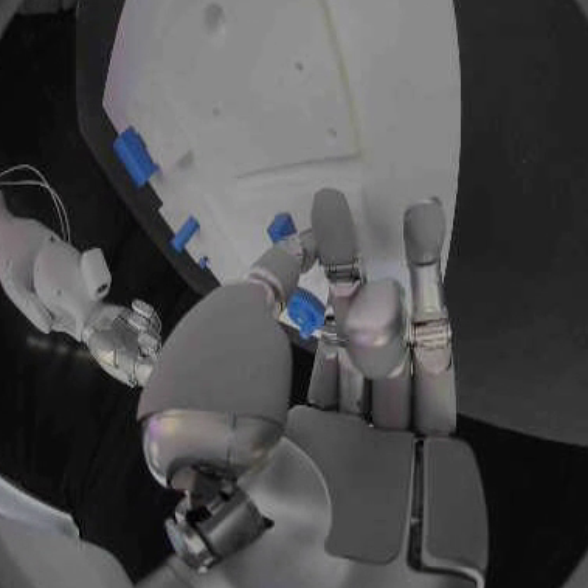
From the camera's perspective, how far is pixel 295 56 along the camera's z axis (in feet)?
0.233

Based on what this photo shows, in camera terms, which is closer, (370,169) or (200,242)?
(370,169)

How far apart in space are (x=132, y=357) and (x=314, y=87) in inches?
11.78

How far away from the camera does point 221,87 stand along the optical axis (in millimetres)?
101

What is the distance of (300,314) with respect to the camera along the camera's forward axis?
25.3 centimetres

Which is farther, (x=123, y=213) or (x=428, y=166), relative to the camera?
(x=123, y=213)

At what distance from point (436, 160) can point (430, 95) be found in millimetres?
25

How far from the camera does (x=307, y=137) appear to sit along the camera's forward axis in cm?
9.9

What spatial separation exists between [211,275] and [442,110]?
472mm

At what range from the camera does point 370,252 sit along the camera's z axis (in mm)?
141

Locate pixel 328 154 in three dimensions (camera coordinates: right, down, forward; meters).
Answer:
(0.017, -0.058, 0.099)

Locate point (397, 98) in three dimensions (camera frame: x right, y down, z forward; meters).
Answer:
(0.044, -0.066, 0.068)

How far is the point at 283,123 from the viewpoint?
3.93 inches

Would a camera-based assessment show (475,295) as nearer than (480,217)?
No

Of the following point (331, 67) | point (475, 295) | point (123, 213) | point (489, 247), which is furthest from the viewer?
point (123, 213)

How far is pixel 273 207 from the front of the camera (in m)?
0.160

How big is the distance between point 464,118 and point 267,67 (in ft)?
0.308

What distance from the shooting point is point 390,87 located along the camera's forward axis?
6.6 centimetres

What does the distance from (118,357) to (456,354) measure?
15.46 inches

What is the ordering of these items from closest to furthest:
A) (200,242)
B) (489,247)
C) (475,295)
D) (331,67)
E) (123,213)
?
(331,67), (489,247), (475,295), (200,242), (123,213)

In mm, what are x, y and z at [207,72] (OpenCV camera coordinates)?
(-55, -109, 96)

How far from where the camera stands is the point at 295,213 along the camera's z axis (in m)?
0.152
